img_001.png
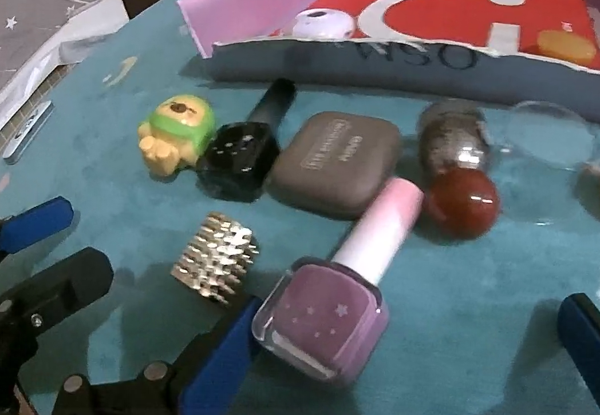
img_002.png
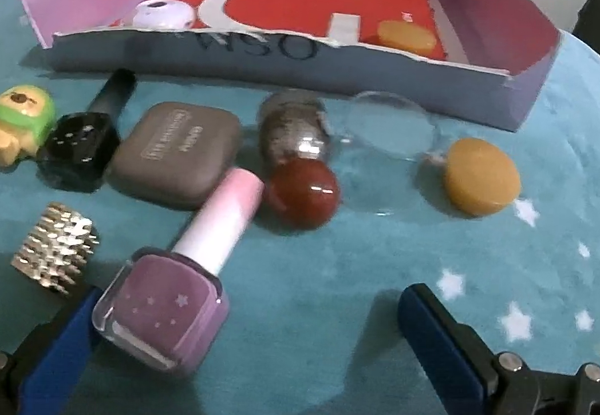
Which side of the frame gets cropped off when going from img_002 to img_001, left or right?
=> right
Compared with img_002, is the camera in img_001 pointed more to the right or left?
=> left
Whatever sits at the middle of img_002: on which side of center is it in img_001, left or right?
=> right
